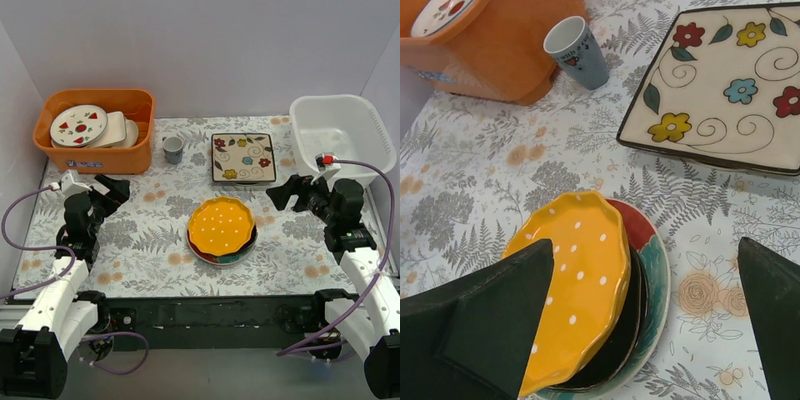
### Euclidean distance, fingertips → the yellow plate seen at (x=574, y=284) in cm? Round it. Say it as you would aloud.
eighteen centimetres

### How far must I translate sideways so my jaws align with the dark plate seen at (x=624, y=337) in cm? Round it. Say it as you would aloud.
two centimetres to the left

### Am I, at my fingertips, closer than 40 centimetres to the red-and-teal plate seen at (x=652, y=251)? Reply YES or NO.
YES

